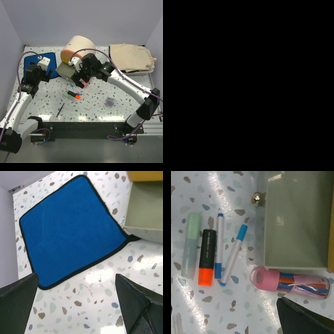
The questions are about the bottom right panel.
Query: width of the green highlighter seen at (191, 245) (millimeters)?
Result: 24
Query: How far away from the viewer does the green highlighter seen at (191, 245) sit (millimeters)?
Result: 350
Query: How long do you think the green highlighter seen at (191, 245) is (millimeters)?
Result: 122
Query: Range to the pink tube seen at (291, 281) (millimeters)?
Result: 326
